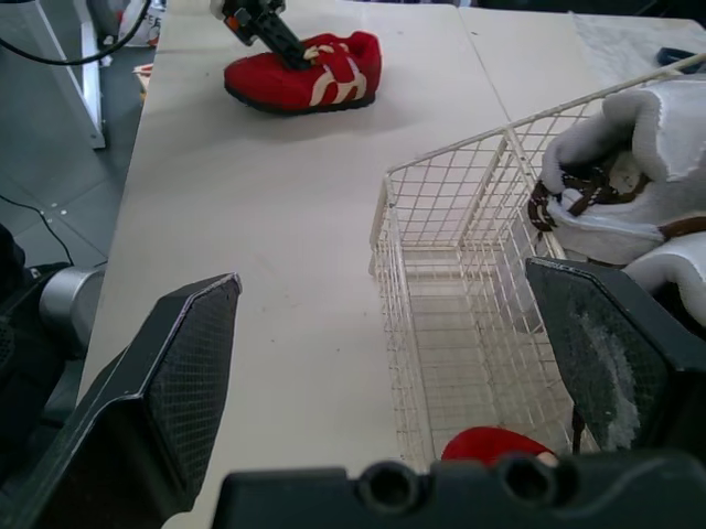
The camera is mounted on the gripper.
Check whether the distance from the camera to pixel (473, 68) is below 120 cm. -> Yes.
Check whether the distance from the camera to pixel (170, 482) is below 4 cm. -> No.
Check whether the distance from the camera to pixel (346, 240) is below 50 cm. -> Yes.
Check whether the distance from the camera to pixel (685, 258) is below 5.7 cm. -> No.
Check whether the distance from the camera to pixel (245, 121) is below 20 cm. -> No.
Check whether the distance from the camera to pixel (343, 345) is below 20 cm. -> No.
